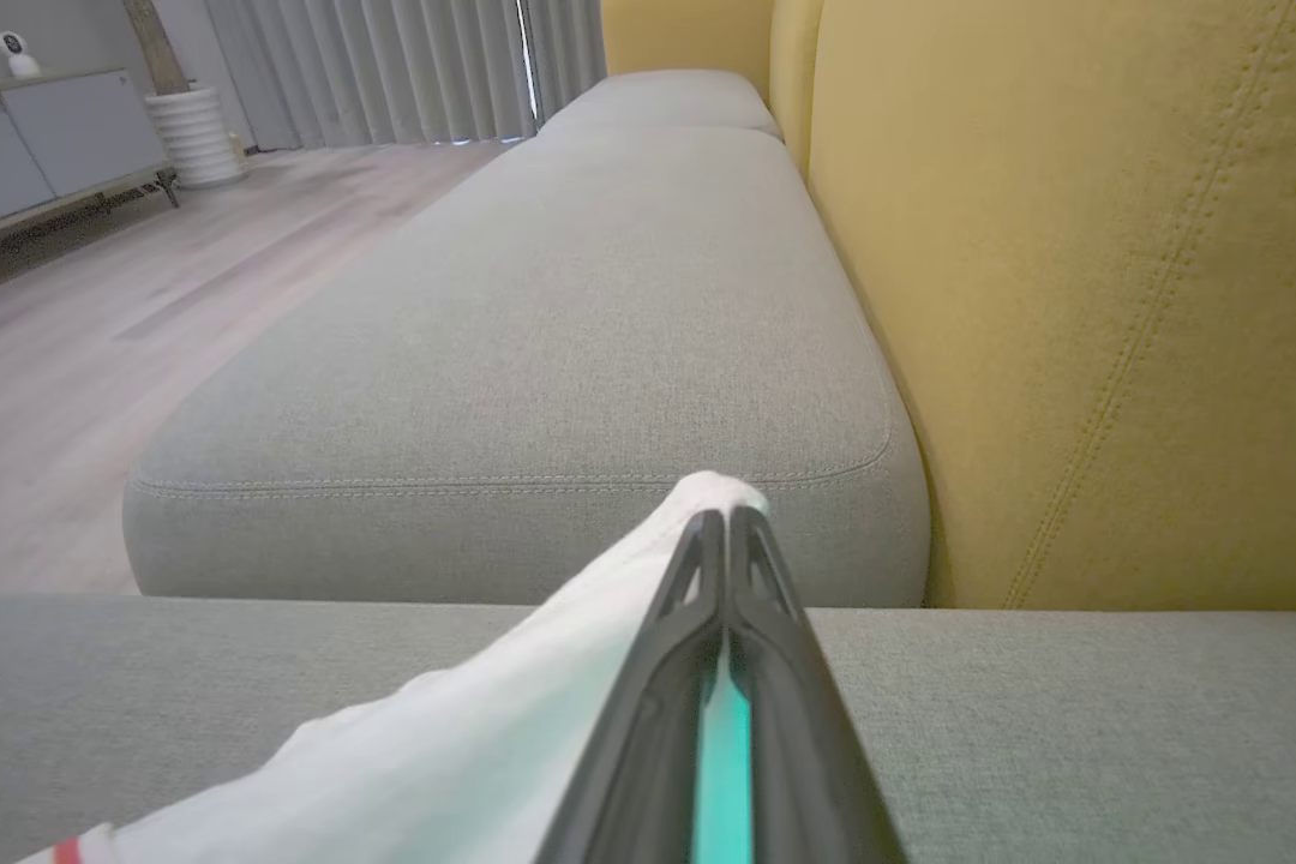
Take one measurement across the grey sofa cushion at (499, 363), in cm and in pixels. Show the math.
True size ≈ 49.6 cm
Opposite edges: (232, 361), (886, 368)
Apparent size = sqrt((886 - 232)^2 + (368 - 361)^2) = 654 px
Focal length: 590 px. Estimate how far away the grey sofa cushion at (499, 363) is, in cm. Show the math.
Distance = focal length * true size / apparent size = 590 * 49.6 / 654 = 44.7 cm
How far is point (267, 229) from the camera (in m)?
1.986
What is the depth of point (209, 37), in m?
2.736
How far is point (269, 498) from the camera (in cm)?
35.8
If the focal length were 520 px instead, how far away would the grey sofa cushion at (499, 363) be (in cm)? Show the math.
Distance = focal length * true size / apparent size = 520 * 49.6 / 654 = 39.4 cm
